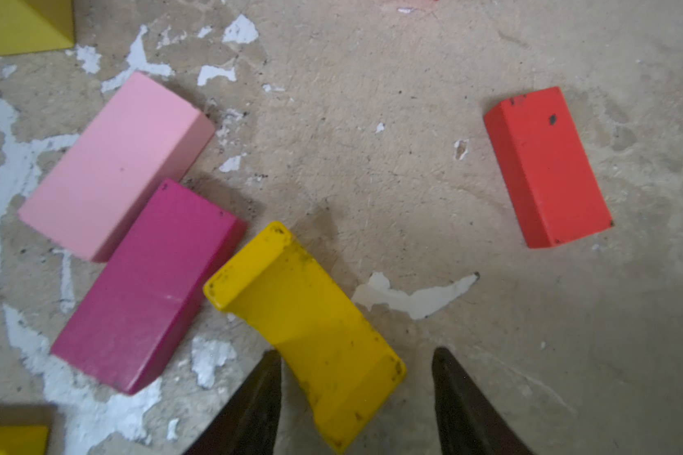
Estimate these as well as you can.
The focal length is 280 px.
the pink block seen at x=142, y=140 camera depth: 3.8 inches
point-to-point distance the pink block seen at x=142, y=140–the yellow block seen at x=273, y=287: 2.7 inches
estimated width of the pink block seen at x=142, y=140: 1.2 inches
